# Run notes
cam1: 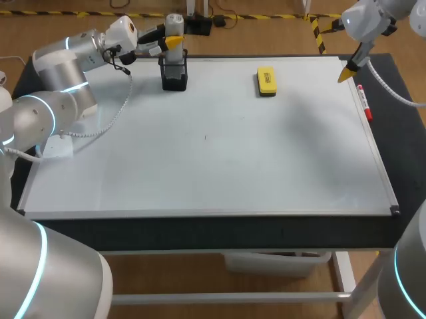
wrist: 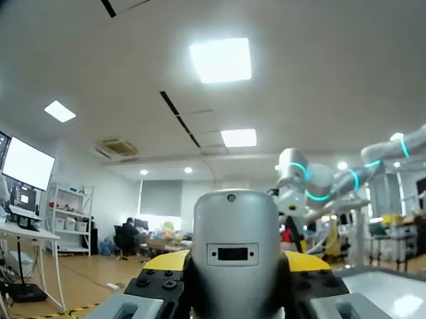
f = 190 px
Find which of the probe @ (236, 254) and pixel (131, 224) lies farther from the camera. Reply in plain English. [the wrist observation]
Pixel (131, 224) is deeper.
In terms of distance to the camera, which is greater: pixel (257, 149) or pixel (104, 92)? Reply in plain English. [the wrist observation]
My answer is pixel (257, 149).
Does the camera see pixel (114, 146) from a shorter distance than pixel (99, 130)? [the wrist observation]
no
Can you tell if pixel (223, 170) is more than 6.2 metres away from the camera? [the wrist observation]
no
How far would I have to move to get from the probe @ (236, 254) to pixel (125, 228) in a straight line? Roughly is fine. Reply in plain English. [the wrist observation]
Somewhere around 5.4 metres.
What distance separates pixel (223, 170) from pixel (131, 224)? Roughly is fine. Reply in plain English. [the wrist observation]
Straight line: 3.0 metres.
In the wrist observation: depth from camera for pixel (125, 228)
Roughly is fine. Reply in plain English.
Maybe 4.5 metres.
